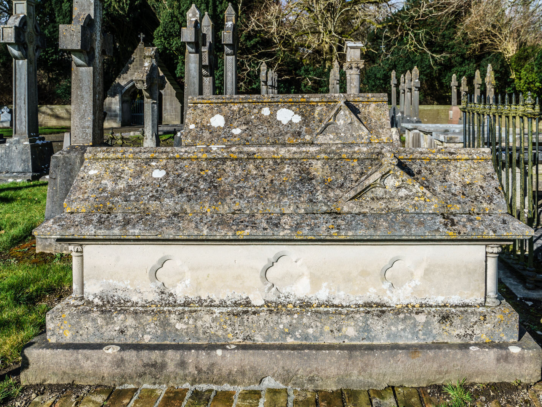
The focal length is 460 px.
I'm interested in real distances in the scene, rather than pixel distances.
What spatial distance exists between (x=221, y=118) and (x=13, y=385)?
326cm

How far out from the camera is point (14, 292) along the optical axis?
13.6ft

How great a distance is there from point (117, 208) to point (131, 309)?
2.05ft

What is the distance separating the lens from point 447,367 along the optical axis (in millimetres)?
2695

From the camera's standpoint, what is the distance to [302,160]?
3019mm

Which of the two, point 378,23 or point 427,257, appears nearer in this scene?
point 427,257

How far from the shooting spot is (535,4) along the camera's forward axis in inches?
503

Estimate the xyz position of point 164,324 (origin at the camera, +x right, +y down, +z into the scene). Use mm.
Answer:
(-647, 733, 2819)

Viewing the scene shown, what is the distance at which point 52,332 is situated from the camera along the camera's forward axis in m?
2.86

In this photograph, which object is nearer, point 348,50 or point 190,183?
point 190,183

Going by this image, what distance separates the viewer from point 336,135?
5214 millimetres

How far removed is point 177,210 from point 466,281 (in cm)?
181

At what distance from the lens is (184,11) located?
22850mm

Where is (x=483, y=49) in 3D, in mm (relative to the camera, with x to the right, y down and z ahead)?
(12274, -8892, 26463)

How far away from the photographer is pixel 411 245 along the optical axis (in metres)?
2.77

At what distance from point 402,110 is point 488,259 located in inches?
773

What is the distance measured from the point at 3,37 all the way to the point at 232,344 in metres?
9.52

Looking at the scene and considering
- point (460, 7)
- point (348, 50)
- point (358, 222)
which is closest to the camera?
point (358, 222)

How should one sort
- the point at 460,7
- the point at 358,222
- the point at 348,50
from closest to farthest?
the point at 358,222
the point at 348,50
the point at 460,7

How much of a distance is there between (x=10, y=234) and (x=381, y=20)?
2341cm

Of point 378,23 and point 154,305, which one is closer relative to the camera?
point 154,305

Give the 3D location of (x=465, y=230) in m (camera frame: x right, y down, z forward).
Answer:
(1.12, 0.16, 2.65)

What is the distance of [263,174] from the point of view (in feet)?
9.67
